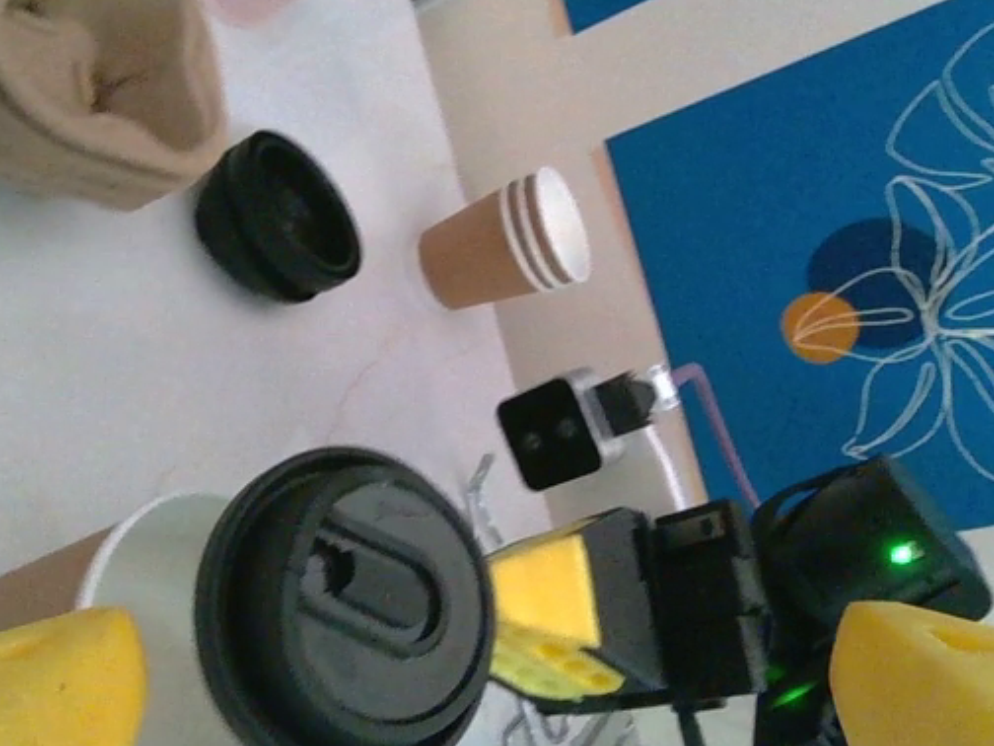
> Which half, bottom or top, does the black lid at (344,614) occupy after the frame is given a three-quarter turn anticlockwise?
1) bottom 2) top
2
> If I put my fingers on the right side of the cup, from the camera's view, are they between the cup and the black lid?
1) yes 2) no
2
